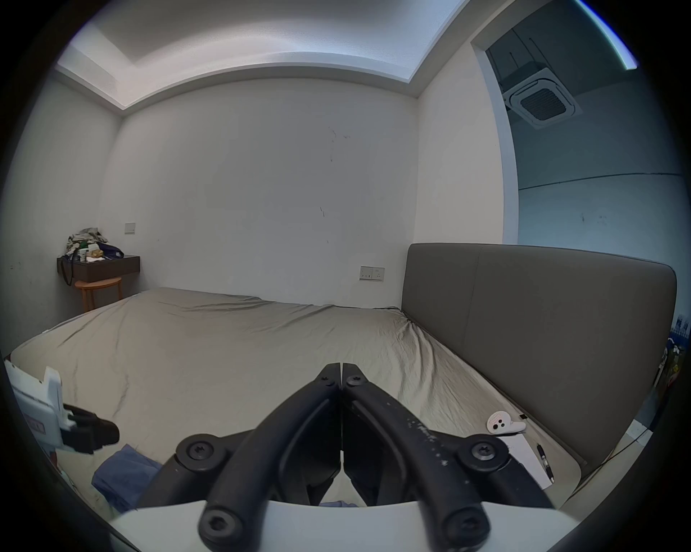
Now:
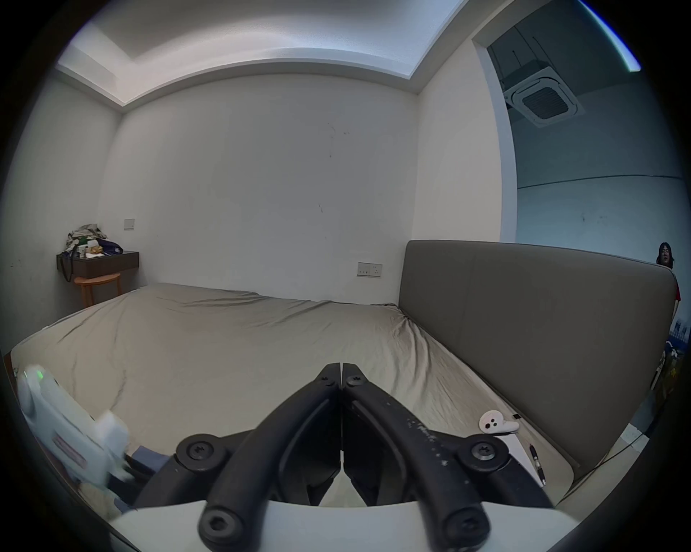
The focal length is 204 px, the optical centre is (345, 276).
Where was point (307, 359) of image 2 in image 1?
[312, 363]
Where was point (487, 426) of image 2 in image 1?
[495, 427]
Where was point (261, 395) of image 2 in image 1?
[266, 400]
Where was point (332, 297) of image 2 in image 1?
[335, 301]
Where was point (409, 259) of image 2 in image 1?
[411, 263]
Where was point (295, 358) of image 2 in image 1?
[300, 362]
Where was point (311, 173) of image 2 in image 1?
[312, 177]
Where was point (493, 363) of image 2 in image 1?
[499, 364]
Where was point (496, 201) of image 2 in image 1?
[498, 203]
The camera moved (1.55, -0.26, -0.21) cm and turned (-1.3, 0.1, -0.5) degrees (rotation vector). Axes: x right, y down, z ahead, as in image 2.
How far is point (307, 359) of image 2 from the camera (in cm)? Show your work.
Match in image 1: (312, 363)
Lens distortion: small
Without the rotation = (312, 363) rotated by (1.3, -0.1, 0.5) degrees = (311, 357)
Parallax in x = 311 - 307 = 4 px, too small to triangulate
Estimated depth ≈ 69.8 cm
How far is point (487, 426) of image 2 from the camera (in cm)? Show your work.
Match in image 1: (495, 427)
Lens distortion: too large to triangulate
Estimated depth ≈ 35.5 cm
